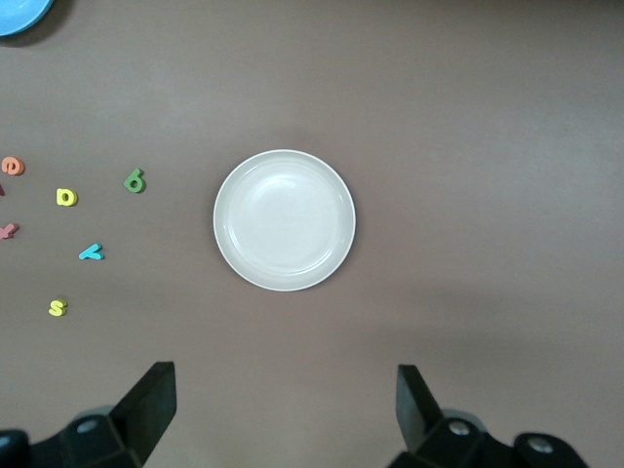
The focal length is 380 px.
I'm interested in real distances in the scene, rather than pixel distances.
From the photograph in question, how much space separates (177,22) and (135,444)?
55.3cm

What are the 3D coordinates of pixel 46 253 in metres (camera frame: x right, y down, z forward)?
(-0.407, 0.028, 0.567)

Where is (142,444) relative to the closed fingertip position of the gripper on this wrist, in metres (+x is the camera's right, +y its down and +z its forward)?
(-0.045, 0.008, -0.043)

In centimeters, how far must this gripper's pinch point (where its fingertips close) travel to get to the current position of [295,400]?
47.2

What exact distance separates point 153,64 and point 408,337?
542mm

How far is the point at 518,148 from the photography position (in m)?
0.531

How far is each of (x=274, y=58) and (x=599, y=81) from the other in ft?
1.475

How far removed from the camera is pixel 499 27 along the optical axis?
0.509 m

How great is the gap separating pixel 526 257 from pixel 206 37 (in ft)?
1.825

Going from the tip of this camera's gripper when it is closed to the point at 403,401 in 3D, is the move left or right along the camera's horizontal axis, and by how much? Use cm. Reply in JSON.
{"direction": "right", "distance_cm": 4.4}

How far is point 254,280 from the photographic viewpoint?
546 millimetres

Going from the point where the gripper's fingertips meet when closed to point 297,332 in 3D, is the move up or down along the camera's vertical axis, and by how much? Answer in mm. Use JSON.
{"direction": "down", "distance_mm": 89}

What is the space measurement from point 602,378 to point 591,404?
0.044 metres

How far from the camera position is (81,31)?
0.520 meters

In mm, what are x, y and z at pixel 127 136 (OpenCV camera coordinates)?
(-269, -142, 539)

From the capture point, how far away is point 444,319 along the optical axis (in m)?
0.567

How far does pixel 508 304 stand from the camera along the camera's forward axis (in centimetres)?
56.2

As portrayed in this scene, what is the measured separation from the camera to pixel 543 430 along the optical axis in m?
0.587

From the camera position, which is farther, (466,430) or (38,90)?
(38,90)

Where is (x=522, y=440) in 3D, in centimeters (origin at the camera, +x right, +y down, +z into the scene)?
(5.5, 5.4, 9.9)

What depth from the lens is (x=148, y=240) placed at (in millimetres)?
561

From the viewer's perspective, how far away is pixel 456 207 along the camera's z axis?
1.785ft

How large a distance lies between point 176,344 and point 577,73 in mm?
701

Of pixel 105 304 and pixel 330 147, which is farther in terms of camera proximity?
pixel 105 304
